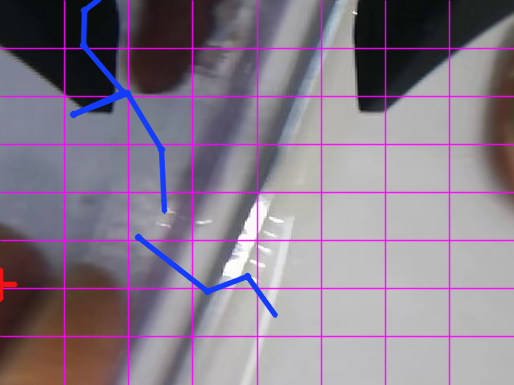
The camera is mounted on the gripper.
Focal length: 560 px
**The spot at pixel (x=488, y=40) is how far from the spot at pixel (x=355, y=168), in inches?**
About 3.1 inches.

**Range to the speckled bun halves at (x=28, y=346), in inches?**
Looks like 4.3 inches.

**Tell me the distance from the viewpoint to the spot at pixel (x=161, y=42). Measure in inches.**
6.6 inches, roughly.

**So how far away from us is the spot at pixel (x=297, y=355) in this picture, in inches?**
The camera is 8.8 inches from the spot at pixel (x=297, y=355).

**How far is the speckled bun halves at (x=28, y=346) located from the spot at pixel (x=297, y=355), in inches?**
Around 5.3 inches.

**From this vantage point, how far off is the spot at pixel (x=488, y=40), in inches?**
It's about 9.7 inches away.

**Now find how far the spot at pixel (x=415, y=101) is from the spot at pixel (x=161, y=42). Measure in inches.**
Looks like 4.7 inches.

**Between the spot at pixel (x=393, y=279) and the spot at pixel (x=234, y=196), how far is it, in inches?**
They're about 2.8 inches apart.

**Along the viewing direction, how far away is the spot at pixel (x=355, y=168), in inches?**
Looks like 9.3 inches.

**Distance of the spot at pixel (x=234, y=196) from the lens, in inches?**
9.2 inches.

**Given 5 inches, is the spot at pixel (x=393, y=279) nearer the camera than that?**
No.

